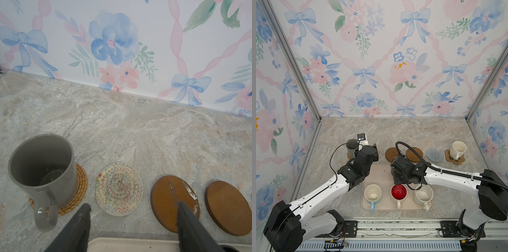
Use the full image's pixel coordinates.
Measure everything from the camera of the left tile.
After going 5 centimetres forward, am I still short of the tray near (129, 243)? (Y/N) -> Y
